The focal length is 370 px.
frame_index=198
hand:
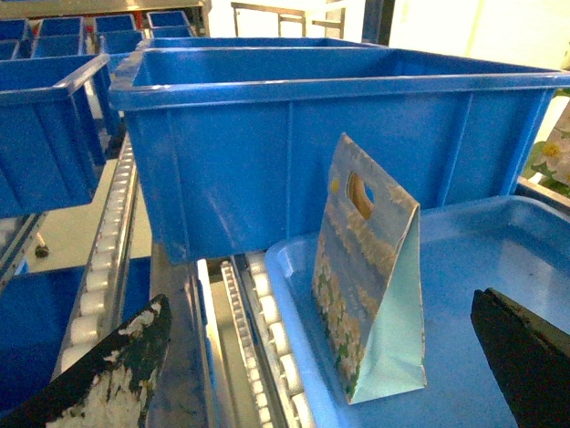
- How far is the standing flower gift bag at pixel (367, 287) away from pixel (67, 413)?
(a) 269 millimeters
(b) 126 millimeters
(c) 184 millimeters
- (c) 184 millimeters
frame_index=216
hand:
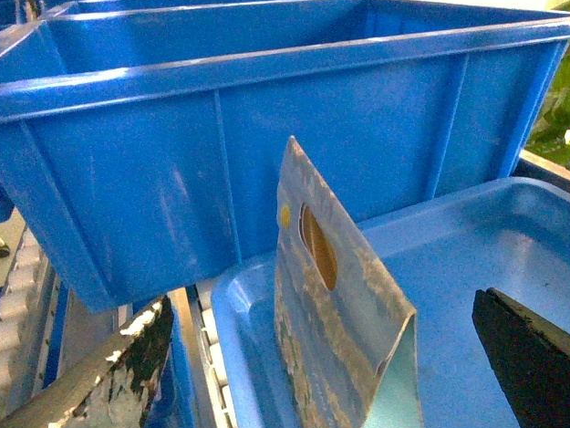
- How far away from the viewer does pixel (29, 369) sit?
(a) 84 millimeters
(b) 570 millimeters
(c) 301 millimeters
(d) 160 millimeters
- (c) 301 millimeters
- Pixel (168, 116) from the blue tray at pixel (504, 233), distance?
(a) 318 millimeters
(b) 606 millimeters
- (a) 318 millimeters
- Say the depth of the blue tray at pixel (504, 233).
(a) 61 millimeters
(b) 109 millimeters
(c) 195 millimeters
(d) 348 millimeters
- (d) 348 millimeters
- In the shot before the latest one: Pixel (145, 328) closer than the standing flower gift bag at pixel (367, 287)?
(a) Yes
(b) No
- (a) Yes
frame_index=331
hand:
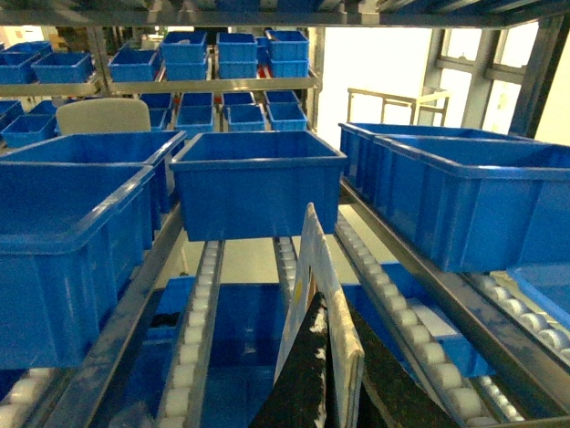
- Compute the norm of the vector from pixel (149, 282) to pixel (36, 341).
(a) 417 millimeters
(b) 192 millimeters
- (b) 192 millimeters
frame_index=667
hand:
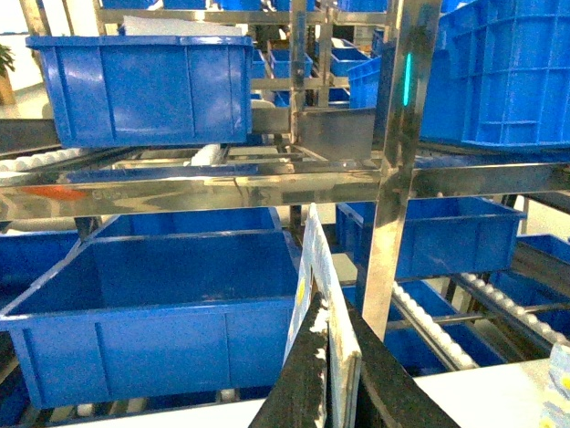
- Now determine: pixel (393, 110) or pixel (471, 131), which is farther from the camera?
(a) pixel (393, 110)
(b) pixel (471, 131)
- (b) pixel (471, 131)
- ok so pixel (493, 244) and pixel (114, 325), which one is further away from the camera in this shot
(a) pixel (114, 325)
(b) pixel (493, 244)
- (b) pixel (493, 244)
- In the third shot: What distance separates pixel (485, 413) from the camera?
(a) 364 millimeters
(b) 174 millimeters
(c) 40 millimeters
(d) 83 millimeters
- (a) 364 millimeters
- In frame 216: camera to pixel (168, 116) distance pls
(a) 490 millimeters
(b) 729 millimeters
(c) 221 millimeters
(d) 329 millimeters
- (c) 221 millimeters
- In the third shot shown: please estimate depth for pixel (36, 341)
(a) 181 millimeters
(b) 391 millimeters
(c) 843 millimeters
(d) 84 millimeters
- (b) 391 millimeters
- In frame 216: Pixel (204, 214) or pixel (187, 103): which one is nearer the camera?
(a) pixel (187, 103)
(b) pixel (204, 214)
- (a) pixel (187, 103)
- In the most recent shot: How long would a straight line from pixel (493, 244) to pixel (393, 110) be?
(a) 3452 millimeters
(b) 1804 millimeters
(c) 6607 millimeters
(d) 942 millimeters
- (d) 942 millimeters
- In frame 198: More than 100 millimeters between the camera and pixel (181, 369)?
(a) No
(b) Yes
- (b) Yes
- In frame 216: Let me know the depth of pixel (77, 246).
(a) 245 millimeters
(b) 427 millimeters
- (a) 245 millimeters
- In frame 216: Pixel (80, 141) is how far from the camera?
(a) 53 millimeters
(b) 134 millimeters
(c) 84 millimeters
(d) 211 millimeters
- (d) 211 millimeters
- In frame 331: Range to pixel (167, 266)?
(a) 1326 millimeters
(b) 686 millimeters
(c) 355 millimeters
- (b) 686 millimeters
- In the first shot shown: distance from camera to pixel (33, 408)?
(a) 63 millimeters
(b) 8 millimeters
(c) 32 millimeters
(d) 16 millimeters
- (a) 63 millimeters
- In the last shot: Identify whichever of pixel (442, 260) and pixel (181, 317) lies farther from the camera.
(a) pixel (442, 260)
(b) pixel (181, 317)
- (a) pixel (442, 260)
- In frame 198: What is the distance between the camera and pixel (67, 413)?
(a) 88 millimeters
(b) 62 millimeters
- (b) 62 millimeters
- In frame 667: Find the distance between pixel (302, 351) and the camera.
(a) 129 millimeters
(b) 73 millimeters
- (b) 73 millimeters
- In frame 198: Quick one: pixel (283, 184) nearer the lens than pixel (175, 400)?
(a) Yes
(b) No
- (b) No
